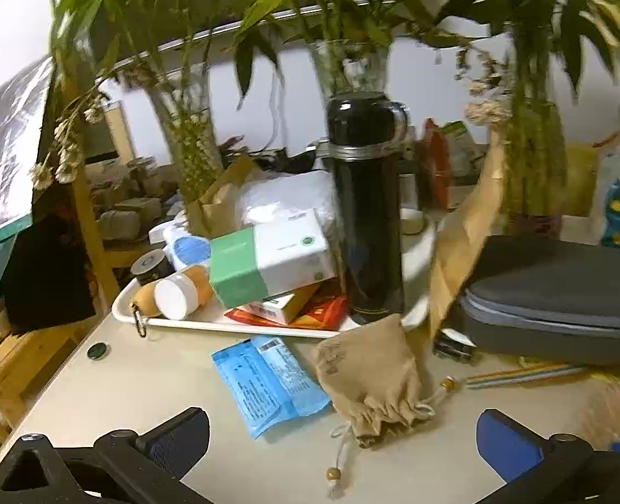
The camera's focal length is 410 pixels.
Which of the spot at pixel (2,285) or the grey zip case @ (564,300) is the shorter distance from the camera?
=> The grey zip case @ (564,300).
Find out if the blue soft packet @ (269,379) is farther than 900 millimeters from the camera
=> No.
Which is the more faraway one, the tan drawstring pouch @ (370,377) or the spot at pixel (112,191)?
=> The spot at pixel (112,191).
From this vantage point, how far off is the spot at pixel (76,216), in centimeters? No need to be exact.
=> 76 centimeters.
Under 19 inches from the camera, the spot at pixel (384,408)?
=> Yes.
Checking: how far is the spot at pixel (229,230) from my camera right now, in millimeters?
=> 578 millimeters.
